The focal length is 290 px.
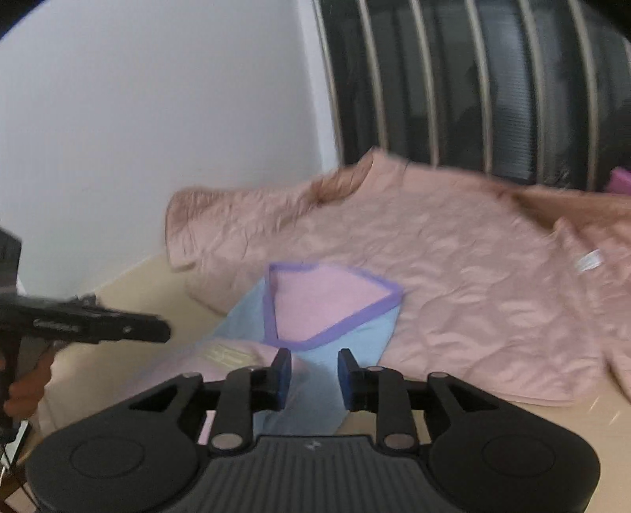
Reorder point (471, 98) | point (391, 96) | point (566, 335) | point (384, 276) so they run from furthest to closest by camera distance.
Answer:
point (391, 96) → point (471, 98) → point (384, 276) → point (566, 335)

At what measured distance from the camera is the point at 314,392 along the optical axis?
206 millimetres

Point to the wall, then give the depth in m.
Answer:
(158, 118), 0.462 m

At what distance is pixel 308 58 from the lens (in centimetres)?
72.6

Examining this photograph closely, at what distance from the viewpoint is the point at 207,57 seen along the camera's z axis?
0.490m

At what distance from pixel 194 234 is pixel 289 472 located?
58.2 cm

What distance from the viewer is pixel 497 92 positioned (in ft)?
1.561

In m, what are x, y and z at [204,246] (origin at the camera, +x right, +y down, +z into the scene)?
(-0.201, -0.075, 0.512)

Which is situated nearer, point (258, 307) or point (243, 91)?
point (258, 307)

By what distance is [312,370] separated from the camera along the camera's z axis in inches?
8.93

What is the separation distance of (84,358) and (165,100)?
0.506m

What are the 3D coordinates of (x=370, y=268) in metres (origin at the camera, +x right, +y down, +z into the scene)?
(0.068, -0.022, 0.352)

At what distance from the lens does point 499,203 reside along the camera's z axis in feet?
1.641

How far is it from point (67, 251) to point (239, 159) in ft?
1.468

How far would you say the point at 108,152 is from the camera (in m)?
0.404

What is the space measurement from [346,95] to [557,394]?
32.94 inches

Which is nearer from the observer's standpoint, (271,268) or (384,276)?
(384,276)

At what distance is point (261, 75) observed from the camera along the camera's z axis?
623mm
